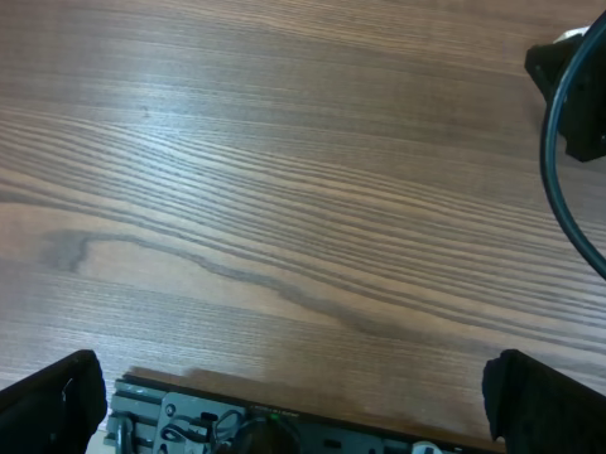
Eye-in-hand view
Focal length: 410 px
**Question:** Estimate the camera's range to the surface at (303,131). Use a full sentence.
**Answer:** Seen from the camera, the surface at (303,131) lies at a depth of 0.394 meters.

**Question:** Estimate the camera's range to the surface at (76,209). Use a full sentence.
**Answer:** Seen from the camera, the surface at (76,209) lies at a depth of 0.399 meters.

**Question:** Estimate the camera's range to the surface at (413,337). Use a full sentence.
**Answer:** Seen from the camera, the surface at (413,337) lies at a depth of 0.380 meters.

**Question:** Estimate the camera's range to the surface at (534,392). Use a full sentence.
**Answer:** Seen from the camera, the surface at (534,392) lies at a depth of 0.082 meters.

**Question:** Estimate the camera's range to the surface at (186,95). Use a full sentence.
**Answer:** Seen from the camera, the surface at (186,95) lies at a depth of 0.401 meters.

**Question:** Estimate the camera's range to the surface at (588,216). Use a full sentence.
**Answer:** Seen from the camera, the surface at (588,216) lies at a depth of 0.379 meters.

